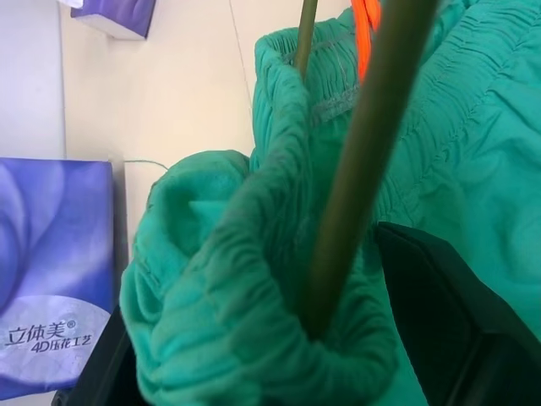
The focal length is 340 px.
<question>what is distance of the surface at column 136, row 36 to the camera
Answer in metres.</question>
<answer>0.409 m</answer>
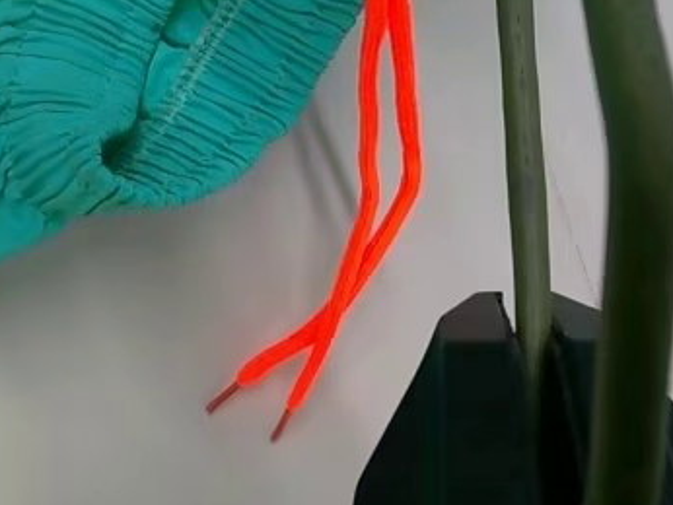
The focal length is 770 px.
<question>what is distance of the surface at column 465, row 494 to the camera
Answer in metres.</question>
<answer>0.062 m</answer>
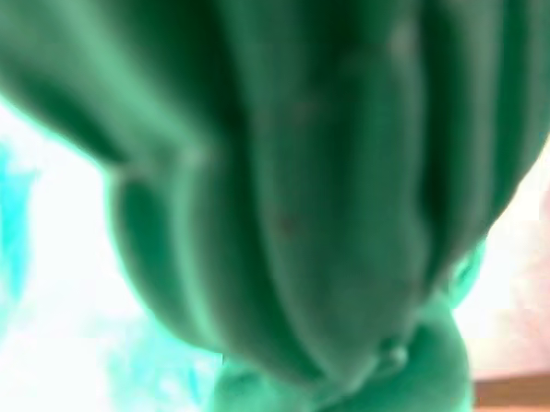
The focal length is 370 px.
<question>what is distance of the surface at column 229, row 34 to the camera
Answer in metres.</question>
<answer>0.050 m</answer>
